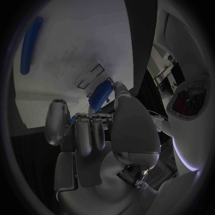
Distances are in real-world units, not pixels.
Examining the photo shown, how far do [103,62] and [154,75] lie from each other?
1.443 m

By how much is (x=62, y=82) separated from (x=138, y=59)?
0.185 m

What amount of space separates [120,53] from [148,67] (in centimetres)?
145.5

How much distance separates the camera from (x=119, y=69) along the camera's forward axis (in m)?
0.139

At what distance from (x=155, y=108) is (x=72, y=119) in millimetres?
1431

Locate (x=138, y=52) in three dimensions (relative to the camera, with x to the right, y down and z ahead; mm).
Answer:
(77, -105, 108)

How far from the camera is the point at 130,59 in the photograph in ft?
0.404

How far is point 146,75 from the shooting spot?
1084mm

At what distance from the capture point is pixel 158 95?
99.7 cm

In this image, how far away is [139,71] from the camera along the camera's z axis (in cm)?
19.0

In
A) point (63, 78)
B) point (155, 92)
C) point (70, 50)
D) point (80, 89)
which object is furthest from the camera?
point (155, 92)

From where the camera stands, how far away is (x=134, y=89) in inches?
14.57

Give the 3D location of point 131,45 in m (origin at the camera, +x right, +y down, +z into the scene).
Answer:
(0.051, -0.098, 0.088)

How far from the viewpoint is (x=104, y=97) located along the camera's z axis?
12.8 centimetres

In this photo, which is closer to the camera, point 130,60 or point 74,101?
point 130,60

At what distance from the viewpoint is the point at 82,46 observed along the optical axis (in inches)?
2.47

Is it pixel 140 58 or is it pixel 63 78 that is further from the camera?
pixel 140 58

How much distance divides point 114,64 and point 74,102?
0.128m

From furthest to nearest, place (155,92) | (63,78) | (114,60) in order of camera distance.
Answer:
(155,92) > (114,60) > (63,78)

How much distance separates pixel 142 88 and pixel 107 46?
1.353 meters

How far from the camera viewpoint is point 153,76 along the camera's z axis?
3.329ft

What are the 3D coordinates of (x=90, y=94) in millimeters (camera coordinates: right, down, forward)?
(-36, -24, 142)
